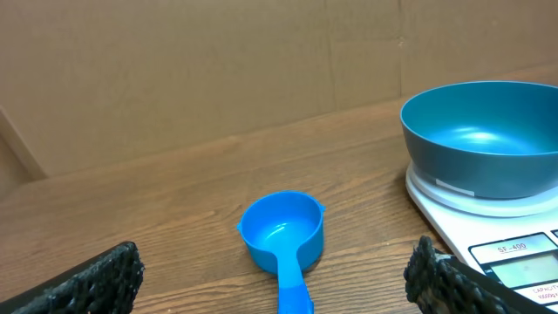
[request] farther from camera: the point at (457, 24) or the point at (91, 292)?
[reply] The point at (457, 24)
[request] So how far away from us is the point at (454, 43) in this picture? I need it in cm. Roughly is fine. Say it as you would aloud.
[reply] Fifty-eight centimetres
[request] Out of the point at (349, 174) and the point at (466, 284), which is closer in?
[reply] The point at (466, 284)
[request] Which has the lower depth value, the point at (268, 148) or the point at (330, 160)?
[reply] The point at (330, 160)
